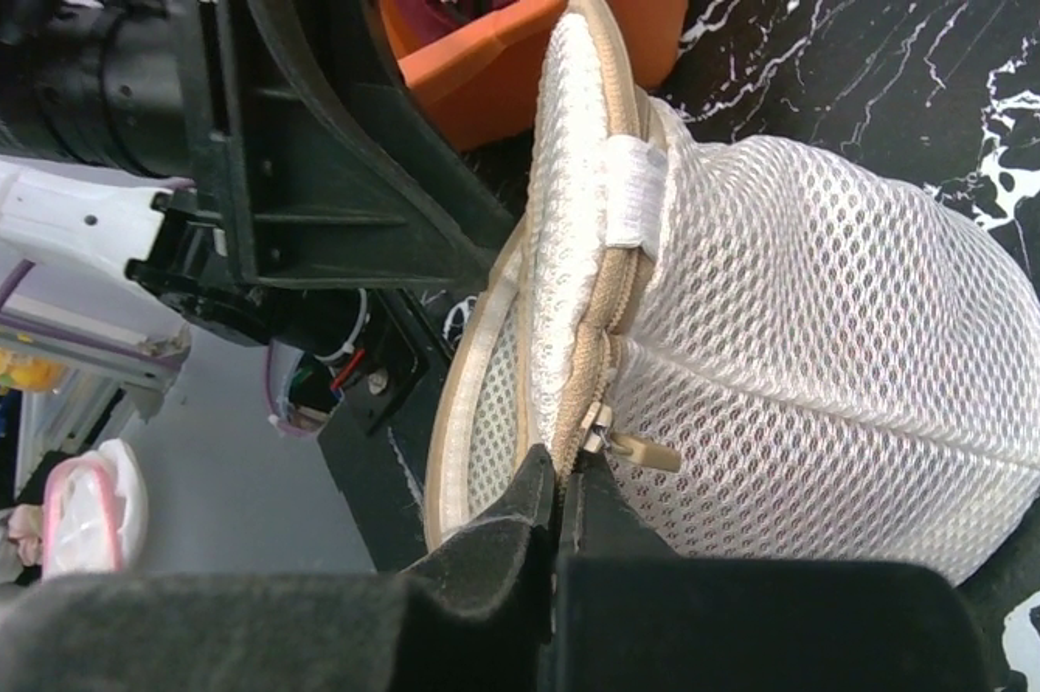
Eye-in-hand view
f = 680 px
Can the hand, opened 1 inch, get around the small white tag at pixel x=635, y=159? (Y/N) -> Y
